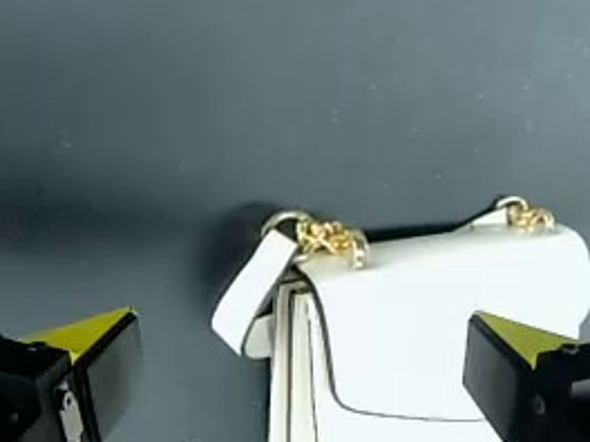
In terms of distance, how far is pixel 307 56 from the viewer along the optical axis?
0.744ft

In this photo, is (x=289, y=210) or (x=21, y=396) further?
(x=289, y=210)

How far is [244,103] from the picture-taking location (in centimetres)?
21.9

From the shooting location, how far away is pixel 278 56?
221mm

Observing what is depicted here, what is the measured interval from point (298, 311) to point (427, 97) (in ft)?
0.48

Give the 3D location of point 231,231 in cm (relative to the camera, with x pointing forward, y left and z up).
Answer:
(22.4, 3.0, -0.5)

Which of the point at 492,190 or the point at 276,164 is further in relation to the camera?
the point at 492,190

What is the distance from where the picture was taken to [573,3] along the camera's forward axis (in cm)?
30.5

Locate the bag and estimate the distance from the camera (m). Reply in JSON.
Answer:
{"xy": [421, 349], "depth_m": 0.200}

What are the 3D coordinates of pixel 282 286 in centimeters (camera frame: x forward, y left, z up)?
(20.9, 0.5, -2.9)

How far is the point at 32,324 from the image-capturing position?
0.19m

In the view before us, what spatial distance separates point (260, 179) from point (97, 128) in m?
0.08

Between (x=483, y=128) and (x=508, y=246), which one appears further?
(x=483, y=128)

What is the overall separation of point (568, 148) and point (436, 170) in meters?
0.14

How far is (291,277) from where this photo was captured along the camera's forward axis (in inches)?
7.95

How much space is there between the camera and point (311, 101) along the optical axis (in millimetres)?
231

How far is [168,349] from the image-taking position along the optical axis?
22.1cm

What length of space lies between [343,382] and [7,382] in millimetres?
136
